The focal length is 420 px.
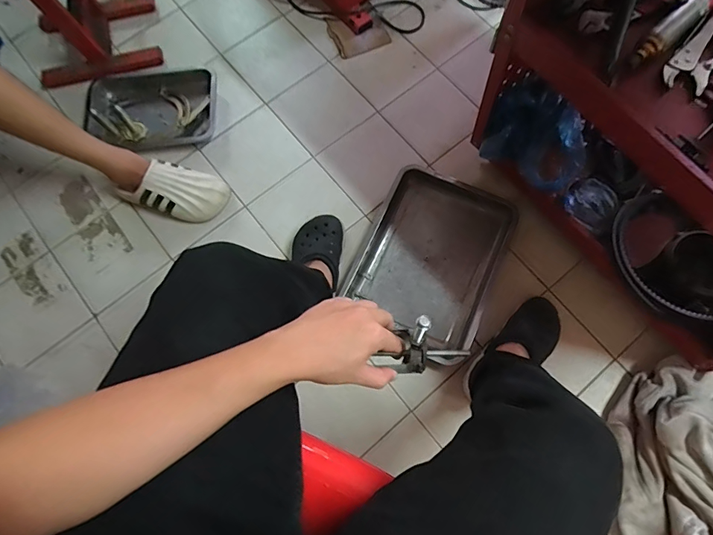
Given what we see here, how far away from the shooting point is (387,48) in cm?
103.6

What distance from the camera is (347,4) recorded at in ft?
3.332

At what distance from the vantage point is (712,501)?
0.672m

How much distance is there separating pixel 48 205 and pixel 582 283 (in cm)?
117.3

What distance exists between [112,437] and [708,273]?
901 mm

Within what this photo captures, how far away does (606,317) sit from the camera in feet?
2.770

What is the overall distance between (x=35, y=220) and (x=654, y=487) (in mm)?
1356

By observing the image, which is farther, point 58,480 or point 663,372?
point 663,372

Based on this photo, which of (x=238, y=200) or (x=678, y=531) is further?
(x=238, y=200)

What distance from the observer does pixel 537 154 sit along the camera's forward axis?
2.605 ft

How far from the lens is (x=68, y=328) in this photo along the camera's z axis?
918 millimetres

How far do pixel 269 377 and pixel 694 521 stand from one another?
2.645ft

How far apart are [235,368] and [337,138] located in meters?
0.761

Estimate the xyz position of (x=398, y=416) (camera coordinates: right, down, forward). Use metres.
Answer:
(0.088, 0.305, 0.843)

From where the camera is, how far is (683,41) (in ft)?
1.901

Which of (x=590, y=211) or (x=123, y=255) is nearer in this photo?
(x=590, y=211)

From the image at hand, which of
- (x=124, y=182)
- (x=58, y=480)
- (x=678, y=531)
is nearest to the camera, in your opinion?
(x=58, y=480)

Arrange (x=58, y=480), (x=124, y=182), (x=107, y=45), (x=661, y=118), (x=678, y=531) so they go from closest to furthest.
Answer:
(x=58, y=480) → (x=661, y=118) → (x=678, y=531) → (x=124, y=182) → (x=107, y=45)

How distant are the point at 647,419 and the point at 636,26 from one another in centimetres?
68.4

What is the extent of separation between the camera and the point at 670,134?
55.1cm

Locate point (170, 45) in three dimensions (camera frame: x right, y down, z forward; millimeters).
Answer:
(-443, -538, 1065)

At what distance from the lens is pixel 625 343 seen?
0.827 metres

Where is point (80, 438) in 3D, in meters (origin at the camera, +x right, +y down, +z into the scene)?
(-0.183, 0.115, 0.301)
